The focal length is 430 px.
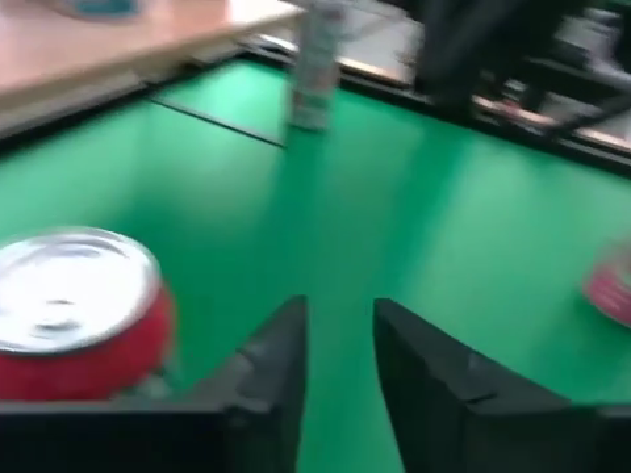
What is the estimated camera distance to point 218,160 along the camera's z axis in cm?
44.3

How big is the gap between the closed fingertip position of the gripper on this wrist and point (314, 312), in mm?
193

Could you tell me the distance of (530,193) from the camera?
0.51 metres

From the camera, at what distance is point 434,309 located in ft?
1.06

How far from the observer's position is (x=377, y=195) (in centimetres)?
44.5

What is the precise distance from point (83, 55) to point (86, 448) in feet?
0.77

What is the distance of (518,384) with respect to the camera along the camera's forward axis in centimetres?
6.4

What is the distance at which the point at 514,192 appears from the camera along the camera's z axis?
1.647 feet

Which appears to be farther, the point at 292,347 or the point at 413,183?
the point at 413,183

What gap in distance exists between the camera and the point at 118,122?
472 mm

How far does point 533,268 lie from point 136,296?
0.36m

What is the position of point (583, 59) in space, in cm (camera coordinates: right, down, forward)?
(50.3, -33.3, 81.3)

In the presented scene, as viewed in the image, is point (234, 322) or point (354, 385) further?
point (234, 322)

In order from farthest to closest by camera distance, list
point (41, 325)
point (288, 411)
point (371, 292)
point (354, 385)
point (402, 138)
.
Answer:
point (402, 138)
point (371, 292)
point (354, 385)
point (41, 325)
point (288, 411)

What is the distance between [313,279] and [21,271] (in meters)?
0.22

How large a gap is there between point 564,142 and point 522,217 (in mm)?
234

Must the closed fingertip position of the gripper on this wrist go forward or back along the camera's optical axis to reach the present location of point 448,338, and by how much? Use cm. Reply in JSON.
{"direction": "back", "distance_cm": 2.9}

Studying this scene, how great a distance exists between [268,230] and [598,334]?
0.27m

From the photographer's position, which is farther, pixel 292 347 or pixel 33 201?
pixel 33 201

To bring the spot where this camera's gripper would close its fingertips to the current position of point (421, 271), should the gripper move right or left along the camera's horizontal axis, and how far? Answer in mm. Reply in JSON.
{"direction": "right", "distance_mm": 81}

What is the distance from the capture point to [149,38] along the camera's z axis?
10.01 inches

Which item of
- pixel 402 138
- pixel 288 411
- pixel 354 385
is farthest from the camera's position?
pixel 402 138

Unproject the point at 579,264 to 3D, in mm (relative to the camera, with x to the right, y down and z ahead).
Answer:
(248, 27, 406)

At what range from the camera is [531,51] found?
0.18m

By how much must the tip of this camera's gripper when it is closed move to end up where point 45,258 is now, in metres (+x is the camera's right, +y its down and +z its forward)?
(-0.090, -0.013, 0.019)

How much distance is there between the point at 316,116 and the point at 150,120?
0.643 feet

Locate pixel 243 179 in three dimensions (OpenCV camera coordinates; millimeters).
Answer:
(-72, -57, 423)
